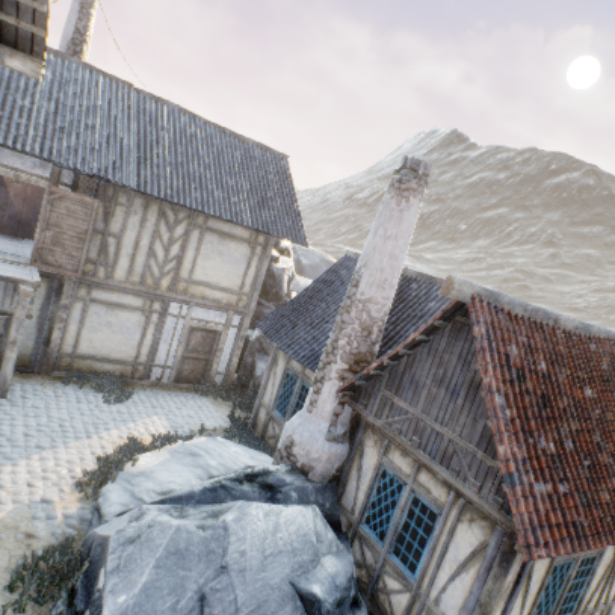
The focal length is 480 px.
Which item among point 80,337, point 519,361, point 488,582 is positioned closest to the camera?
point 488,582

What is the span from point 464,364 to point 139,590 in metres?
5.58

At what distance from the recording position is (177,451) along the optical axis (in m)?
11.6

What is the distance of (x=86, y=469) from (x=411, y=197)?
8758 mm

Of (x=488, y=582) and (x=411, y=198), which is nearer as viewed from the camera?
(x=488, y=582)

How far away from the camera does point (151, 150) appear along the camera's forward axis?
49.1 ft

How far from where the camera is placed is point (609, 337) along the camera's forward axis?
1006 centimetres

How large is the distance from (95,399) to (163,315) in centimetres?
326

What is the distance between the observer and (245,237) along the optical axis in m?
16.3

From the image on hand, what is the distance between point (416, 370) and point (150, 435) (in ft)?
24.8

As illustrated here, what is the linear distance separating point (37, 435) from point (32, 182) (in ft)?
21.2

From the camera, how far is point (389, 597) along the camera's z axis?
8.18 meters

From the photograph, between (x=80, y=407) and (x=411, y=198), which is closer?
(x=411, y=198)

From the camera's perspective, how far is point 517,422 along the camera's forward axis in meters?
6.96

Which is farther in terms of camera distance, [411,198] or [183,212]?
[183,212]

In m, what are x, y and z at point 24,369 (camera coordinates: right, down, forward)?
(-7.90, 1.77, 14.01)

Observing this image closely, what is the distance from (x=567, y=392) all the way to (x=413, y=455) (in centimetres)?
291

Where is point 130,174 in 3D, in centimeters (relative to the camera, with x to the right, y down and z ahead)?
(-482, -363, 1378)

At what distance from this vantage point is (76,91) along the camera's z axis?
14.5 metres

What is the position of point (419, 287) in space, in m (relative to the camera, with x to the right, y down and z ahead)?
(2.94, -0.49, 12.45)

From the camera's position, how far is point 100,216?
551 inches

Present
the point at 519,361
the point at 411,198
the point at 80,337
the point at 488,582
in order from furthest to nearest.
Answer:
1. the point at 80,337
2. the point at 411,198
3. the point at 519,361
4. the point at 488,582

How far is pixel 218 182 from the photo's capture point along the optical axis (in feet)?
52.1
